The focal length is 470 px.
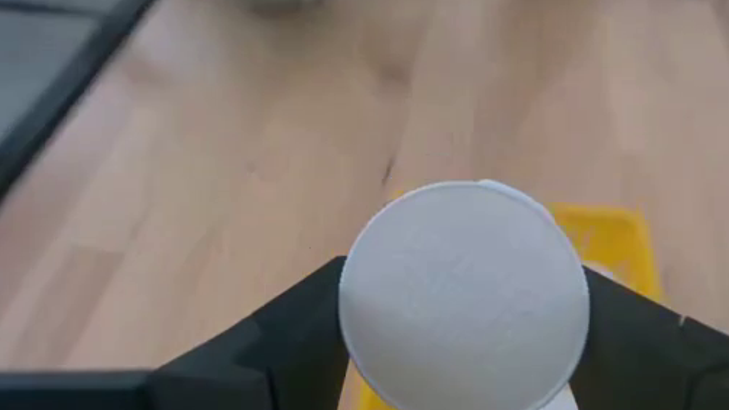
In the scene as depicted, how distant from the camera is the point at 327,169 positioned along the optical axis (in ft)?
0.972

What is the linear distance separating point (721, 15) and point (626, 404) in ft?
1.388

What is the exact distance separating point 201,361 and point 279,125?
0.270m

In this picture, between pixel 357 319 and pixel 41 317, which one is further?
pixel 41 317

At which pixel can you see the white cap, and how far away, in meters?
[465, 303], 0.080 meters

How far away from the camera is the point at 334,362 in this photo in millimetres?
95

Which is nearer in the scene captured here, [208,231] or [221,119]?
[208,231]

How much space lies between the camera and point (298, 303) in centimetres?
8.0

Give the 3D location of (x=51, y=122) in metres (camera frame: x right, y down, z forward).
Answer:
(-0.210, -0.055, 0.333)

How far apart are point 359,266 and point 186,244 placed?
213 millimetres

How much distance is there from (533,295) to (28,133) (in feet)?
1.160

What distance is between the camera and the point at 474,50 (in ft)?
1.152

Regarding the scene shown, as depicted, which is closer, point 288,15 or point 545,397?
point 545,397

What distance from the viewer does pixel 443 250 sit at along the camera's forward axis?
0.269 feet

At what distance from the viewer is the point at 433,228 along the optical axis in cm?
8.3

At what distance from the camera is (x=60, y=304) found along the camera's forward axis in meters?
0.258

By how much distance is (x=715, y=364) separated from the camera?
5.7 centimetres

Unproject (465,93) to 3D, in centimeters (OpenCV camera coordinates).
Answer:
(7.1, -7.8, 32.6)
